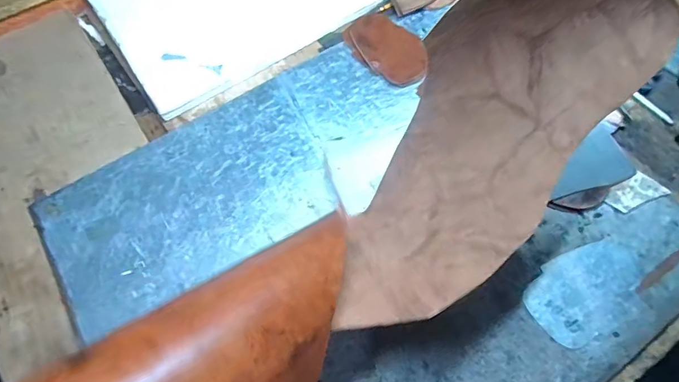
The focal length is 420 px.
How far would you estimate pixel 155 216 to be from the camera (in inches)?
24.32

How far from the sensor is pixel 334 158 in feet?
2.090

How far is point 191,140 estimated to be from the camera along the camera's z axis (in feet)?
2.185

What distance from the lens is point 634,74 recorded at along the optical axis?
418 mm

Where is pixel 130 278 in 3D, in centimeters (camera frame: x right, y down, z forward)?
(-27.6, 11.6, 57.9)

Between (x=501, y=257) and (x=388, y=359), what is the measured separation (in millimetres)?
193

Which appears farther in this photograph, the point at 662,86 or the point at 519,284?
the point at 662,86

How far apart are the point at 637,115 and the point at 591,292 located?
1.079ft

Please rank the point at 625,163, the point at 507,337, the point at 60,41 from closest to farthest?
the point at 507,337 < the point at 625,163 < the point at 60,41

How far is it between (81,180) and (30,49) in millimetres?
296

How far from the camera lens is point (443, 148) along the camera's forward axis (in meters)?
0.520

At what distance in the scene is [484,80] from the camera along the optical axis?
0.467 meters

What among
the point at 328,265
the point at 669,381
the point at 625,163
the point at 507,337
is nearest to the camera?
the point at 328,265

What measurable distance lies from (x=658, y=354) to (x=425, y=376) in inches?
11.16

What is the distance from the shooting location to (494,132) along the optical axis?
1.594ft

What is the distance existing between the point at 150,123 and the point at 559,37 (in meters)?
0.634

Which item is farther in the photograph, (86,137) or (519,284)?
(86,137)

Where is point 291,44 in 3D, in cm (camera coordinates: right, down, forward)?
(-8.4, -25.7, 73.5)

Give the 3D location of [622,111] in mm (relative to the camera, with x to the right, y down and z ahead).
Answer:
(462, -129, 654)

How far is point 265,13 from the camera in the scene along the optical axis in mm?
751

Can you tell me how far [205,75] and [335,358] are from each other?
0.490m

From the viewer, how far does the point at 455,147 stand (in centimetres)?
51.3

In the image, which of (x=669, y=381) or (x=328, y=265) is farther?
(x=669, y=381)
